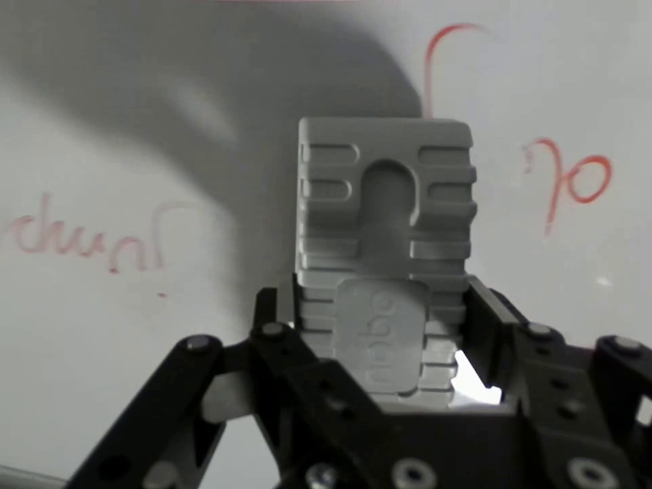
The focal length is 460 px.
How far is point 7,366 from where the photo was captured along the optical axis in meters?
0.235

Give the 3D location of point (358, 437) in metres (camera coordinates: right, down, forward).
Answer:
(0.006, 0.033, 0.081)

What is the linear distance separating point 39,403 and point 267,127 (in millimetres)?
200

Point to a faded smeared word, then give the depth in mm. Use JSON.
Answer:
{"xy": [62, 235], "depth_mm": 208}

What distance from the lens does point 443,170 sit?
5.87 inches

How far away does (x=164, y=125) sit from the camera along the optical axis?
0.193 meters

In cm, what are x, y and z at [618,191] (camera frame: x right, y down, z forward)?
(13.4, -2.5, 22.7)

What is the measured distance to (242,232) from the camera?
216 mm

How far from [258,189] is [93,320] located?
0.110 metres

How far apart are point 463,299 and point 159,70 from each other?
14.7cm

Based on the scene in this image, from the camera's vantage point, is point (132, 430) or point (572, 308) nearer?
point (132, 430)

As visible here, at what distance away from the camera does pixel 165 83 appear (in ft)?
0.614

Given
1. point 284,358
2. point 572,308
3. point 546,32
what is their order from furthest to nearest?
point 572,308 > point 546,32 > point 284,358

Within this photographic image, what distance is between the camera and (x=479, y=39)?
7.64 inches

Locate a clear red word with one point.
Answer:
[587,178]

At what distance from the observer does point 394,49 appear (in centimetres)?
19.2

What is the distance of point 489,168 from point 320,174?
0.343 ft

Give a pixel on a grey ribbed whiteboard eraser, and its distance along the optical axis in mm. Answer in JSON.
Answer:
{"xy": [384, 225], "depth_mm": 151}

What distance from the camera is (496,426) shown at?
0.094 m

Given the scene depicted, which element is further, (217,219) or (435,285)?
(217,219)
